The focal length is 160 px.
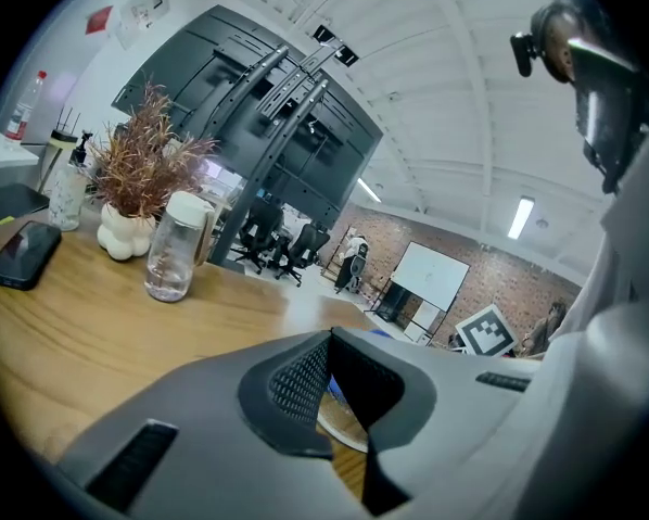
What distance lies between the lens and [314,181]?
2.274ft

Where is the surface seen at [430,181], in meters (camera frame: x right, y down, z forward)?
(1.998, -1.465, 2.567)

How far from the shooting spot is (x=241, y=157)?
1.635ft

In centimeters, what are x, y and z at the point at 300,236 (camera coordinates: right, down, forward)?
(-36.1, -35.1, 238.1)

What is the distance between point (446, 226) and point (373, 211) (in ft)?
6.272

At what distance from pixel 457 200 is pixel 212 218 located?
372.1cm

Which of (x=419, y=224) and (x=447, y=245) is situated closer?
(x=447, y=245)

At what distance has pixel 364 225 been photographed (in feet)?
14.237

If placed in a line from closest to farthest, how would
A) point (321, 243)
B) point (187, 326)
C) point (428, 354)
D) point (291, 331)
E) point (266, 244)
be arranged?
point (428, 354) → point (187, 326) → point (291, 331) → point (266, 244) → point (321, 243)

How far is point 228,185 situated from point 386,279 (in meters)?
3.628

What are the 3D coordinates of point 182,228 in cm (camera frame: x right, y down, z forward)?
(-18.9, -4.0, 17.8)

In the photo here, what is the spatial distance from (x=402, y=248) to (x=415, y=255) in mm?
842

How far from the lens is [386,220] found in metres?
4.001

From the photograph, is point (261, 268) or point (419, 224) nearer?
point (261, 268)

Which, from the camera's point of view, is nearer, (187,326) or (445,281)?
(187,326)

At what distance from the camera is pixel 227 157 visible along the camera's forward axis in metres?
0.481

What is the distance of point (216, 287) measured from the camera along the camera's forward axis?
0.310 m

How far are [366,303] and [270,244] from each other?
2.433 meters

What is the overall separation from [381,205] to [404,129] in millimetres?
2338

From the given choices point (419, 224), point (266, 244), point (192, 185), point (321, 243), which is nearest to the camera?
point (192, 185)

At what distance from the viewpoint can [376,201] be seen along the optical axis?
4.215 meters

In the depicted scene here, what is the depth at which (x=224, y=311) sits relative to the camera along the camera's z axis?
0.265 m

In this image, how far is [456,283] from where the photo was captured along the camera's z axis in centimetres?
224.3
